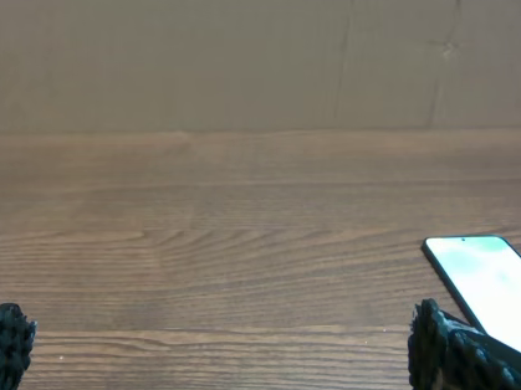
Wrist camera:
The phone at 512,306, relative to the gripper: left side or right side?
Right
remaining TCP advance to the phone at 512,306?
161 mm
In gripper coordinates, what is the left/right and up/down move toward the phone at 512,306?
219 mm right, then 145 mm down
